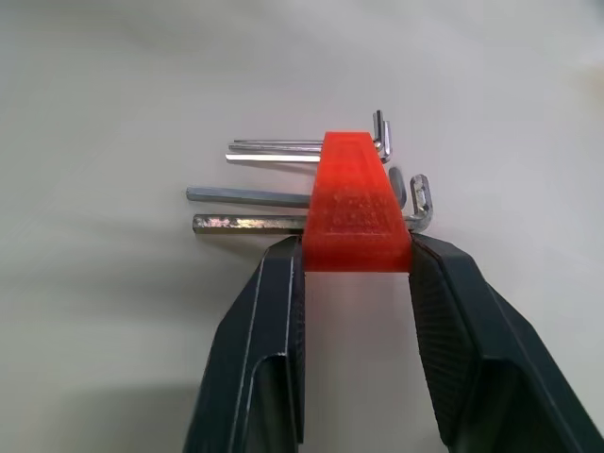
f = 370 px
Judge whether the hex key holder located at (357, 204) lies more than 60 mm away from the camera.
yes

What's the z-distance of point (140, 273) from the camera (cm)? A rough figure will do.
Looks like 9 cm.

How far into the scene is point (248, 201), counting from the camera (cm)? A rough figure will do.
I'd say 11 cm.

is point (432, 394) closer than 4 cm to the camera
no

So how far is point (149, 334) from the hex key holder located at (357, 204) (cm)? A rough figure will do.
It's about 6 cm.

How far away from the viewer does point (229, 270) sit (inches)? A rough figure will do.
Approximately 4 in.

